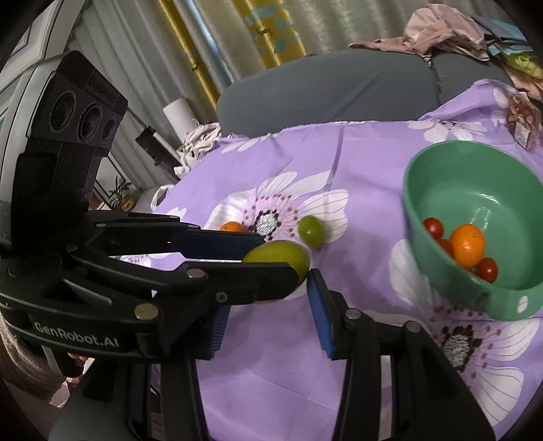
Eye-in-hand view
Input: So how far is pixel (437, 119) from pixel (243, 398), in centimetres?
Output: The 3D distance between pixel (437, 119) and pixel (243, 398) comes to 62.6 cm.
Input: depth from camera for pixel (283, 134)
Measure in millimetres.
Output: The distance between the lens and pixel (283, 134) is 560 mm.
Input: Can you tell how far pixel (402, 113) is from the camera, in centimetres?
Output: From the lens, pixel (402, 113) is about 42.1 cm away.
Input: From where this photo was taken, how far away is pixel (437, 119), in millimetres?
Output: The depth of pixel (437, 119) is 344 mm.
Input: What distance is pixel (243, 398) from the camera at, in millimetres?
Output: Pixel (243, 398) lies at roughly 129 mm from the camera.
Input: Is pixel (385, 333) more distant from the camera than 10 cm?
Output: no
